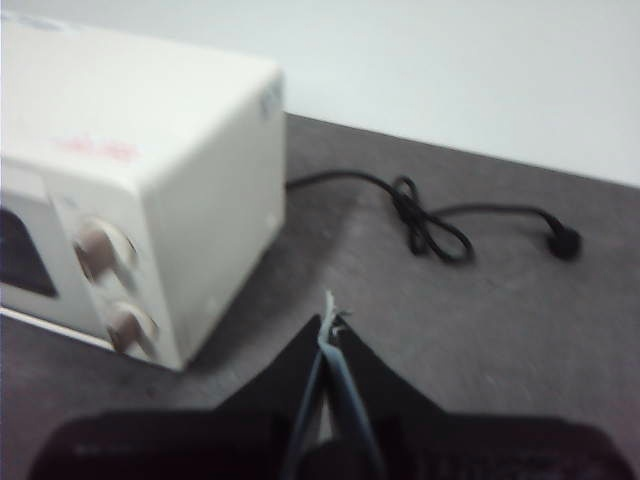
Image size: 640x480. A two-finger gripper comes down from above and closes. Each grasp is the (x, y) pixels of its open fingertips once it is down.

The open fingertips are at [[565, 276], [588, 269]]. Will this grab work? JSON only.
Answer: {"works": false, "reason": "misses"}

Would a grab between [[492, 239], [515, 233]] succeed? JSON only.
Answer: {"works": false, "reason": "misses"}

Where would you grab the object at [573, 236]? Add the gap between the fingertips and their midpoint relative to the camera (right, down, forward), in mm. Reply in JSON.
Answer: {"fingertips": [[523, 232], [547, 228]], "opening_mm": 34, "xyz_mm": [246, -10, 537]}

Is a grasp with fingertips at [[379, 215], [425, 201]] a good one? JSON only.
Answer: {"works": true}

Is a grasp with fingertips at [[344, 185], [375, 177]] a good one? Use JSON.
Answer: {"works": false, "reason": "slips"}

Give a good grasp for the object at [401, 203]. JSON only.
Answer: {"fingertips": [[405, 237], [429, 225]]}

